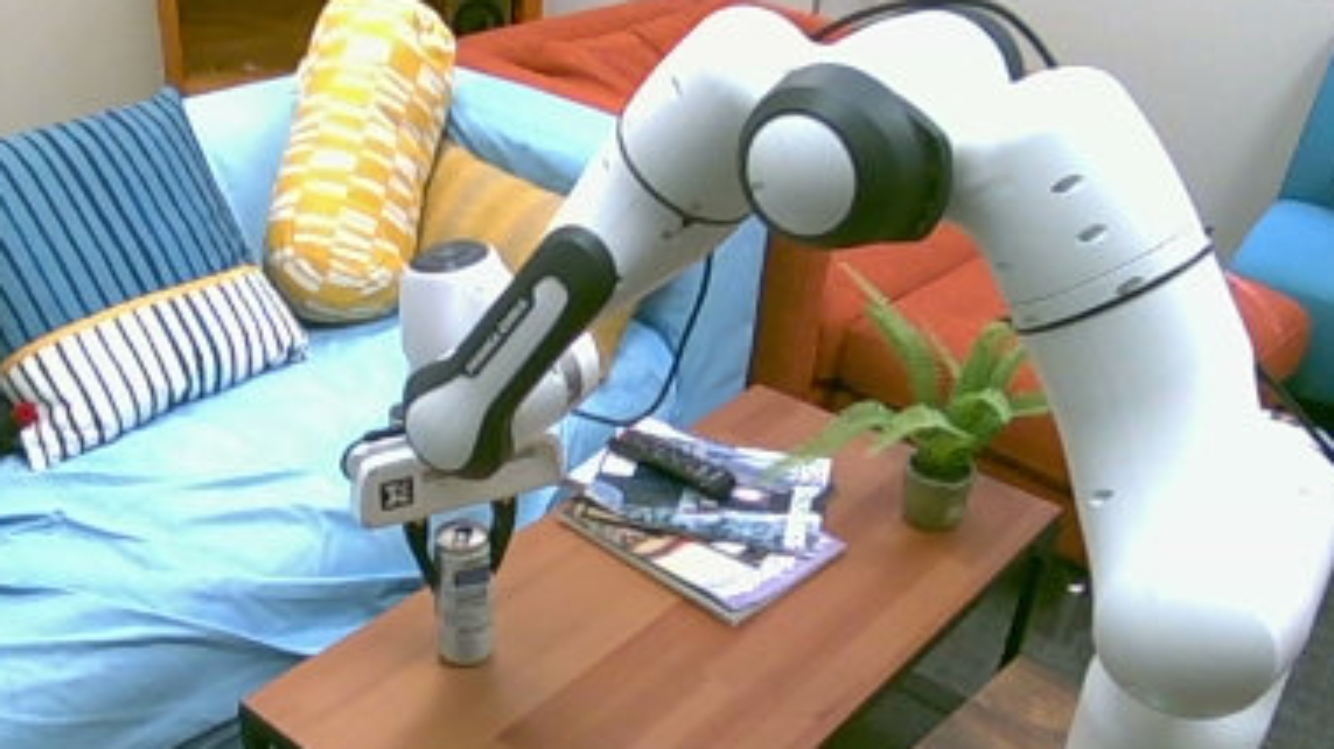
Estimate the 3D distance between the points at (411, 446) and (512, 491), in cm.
11.4
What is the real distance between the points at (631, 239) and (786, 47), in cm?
15.7
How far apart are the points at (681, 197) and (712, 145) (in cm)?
4.6
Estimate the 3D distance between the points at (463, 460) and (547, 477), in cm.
24.2
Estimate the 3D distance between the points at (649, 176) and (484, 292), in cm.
23.5
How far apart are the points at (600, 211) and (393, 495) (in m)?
0.392
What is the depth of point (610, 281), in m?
0.938
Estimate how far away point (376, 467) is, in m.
1.216
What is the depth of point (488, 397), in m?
1.026
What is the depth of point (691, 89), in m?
0.868
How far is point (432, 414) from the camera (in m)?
1.055
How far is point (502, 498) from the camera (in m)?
1.298
